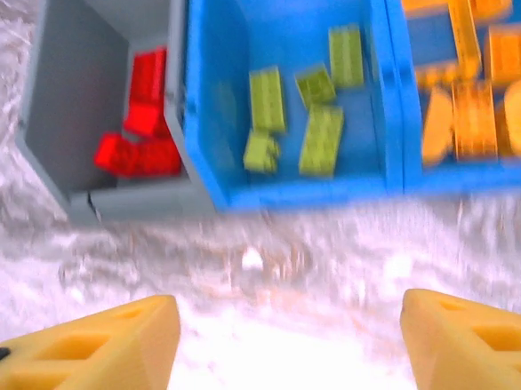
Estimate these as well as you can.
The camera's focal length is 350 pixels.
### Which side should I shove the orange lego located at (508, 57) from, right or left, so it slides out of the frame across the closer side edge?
Left

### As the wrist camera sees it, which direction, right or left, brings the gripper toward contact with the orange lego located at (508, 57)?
Right

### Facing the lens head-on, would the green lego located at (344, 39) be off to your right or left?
Left

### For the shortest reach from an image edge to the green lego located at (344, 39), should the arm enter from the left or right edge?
Right

